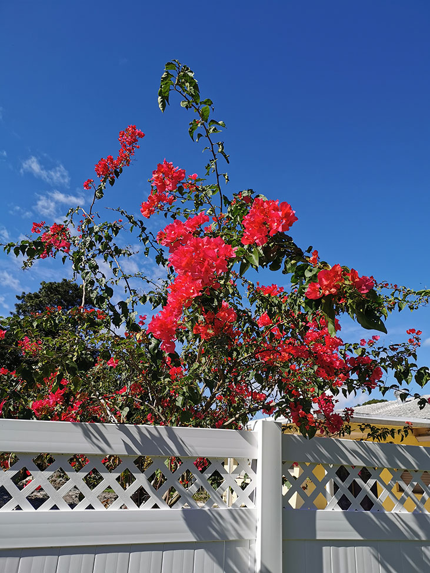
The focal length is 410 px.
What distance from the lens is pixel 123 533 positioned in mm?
1813

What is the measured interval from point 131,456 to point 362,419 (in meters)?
5.69

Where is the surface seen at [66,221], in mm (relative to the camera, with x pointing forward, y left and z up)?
(3332, 1217, 529)

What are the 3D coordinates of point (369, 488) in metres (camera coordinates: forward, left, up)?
(2.32, -0.88, -1.15)

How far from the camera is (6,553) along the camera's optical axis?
168 cm

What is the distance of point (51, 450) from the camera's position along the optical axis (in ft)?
5.83

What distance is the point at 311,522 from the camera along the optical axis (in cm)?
212

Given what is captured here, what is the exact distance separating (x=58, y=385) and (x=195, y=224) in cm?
105

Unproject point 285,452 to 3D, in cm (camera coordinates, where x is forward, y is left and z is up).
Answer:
(218, -38, -89)

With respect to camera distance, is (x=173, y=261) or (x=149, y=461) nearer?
(x=173, y=261)

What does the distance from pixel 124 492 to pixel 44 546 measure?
1.22ft

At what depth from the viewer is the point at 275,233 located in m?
1.70

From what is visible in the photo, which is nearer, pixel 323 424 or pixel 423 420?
pixel 323 424

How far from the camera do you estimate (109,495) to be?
5.75 metres

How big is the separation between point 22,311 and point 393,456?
66.7ft

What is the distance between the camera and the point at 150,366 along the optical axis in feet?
7.96

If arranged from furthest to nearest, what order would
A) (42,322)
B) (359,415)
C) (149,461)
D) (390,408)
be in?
(390,408)
(359,415)
(149,461)
(42,322)

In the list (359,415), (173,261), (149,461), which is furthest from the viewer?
(359,415)

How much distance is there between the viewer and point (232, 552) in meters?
1.97

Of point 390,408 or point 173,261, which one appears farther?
point 390,408

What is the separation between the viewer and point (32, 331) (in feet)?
7.63

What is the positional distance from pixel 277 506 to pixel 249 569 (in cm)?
31

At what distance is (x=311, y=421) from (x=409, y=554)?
112 cm
